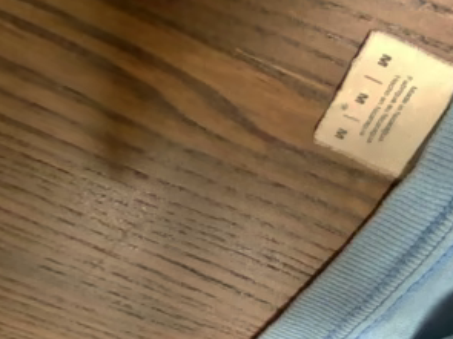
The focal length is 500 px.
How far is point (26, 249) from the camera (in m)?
0.135
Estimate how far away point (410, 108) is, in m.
0.109
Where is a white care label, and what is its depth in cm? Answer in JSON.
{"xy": [400, 85], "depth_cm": 10.6}
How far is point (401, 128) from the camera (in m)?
0.111
